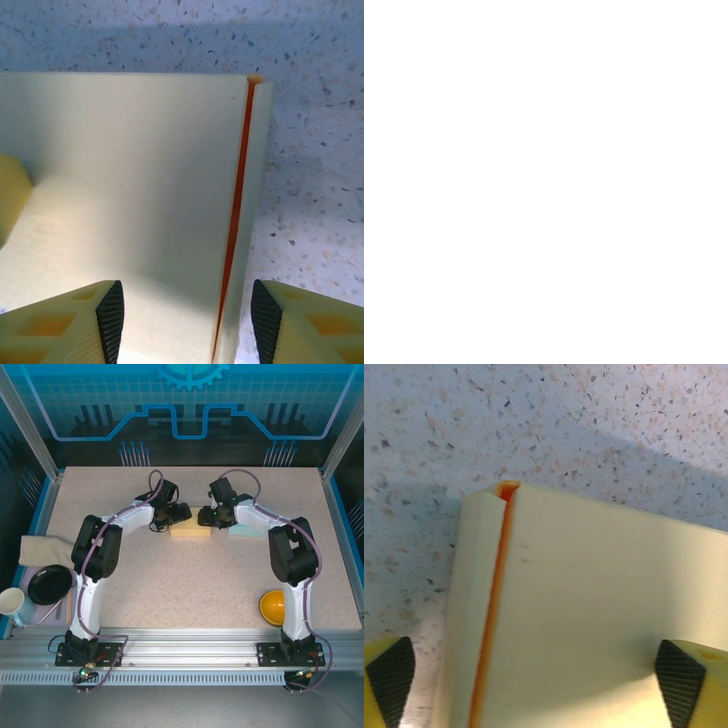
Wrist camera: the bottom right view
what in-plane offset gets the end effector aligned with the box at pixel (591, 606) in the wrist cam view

Right 0.016 meters, up 0.019 meters.

